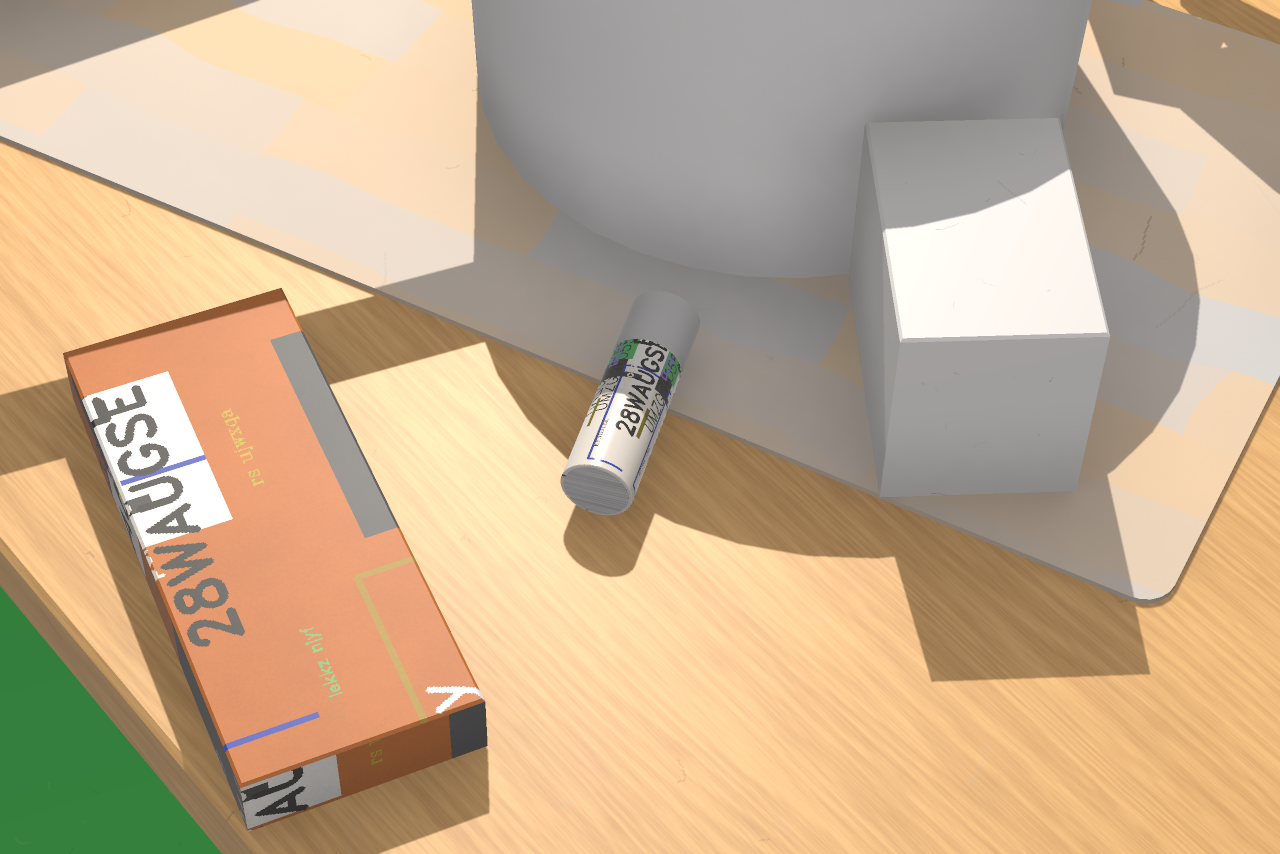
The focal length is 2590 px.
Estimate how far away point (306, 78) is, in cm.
84.5
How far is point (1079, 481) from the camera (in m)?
0.738
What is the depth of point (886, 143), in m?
0.732
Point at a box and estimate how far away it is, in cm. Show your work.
Pixel: (974, 307)
Endpoints: (973, 120), (984, 493)
Size in the image = √((984 − 973)² + (493 − 120)²) = 373 px
Physical size ≈ 10.6 cm
Distance = focal length × physical size ÷ size in the image = 2590 × 10.6 ÷ 373 = 73.6 cm
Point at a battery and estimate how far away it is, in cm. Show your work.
Pixel: (630, 404)
Endpoints: (598, 389), (664, 416)
Size in the image = √((664 − 598)² + (416 − 389)²) = 71 px
Physical size ≈ 2.0 cm
Distance = focal length × physical size ÷ size in the image = 2590 × 2.0 ÷ 71 = 73.0 cm
